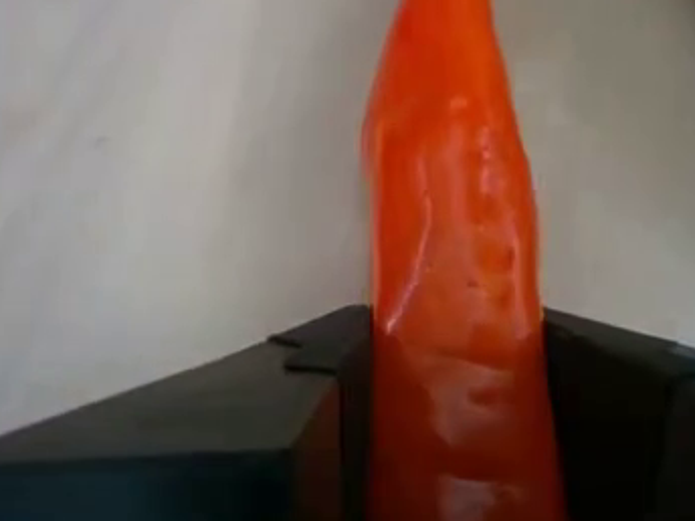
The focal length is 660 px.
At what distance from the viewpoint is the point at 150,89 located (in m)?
0.121

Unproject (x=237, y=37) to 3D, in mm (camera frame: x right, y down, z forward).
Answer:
(-21, -42, 124)

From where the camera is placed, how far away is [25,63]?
12.0 cm

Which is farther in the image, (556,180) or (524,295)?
(556,180)

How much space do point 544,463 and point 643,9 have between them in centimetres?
10.0

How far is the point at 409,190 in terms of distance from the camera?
0.312 feet

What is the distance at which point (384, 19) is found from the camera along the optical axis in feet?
0.415

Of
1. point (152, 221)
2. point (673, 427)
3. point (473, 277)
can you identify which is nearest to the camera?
point (673, 427)

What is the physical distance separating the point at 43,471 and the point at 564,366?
0.214 feet

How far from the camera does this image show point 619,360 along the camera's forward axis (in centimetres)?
7.1

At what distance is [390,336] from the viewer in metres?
0.091

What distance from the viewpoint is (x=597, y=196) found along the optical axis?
12.5 centimetres

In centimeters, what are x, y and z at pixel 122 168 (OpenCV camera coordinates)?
(-4.0, -1.6, 11.9)

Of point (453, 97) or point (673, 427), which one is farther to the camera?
point (453, 97)

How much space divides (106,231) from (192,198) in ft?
0.052

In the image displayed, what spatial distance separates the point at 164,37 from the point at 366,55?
0.038 metres

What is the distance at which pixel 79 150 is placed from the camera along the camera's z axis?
0.389ft
